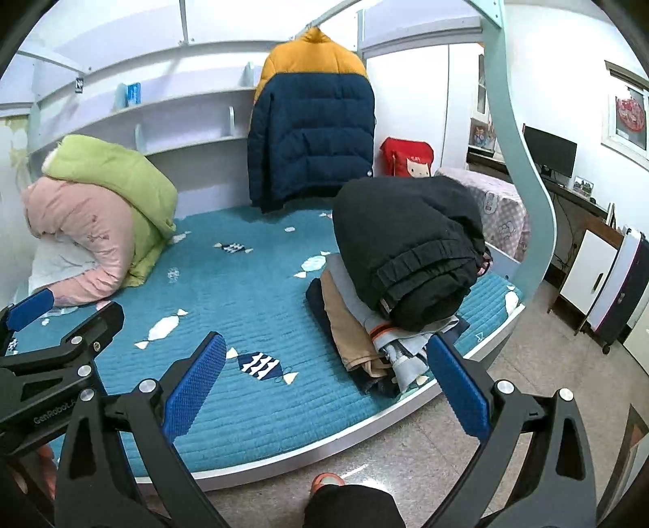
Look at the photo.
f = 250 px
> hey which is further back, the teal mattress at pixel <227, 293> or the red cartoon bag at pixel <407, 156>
the red cartoon bag
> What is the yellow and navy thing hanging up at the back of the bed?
It is a puffer jacket.
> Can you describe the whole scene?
A bed with a teal, fish-patterned cover sits in a curved pale frame, with bundled bedding on the left and a pile of clothes on the right. A puffer jacket hangs above it near some shelves. Behind the bed are a covered table and a dark monitor, and black gripper arms with blue pads reach in from the bottom.
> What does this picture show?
It shows robot grippers in front of a teal-covered bed holding piled clothes and bedding, with a jacket hanging above it.
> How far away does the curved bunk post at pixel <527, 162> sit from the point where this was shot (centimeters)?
around 56.9 centimeters
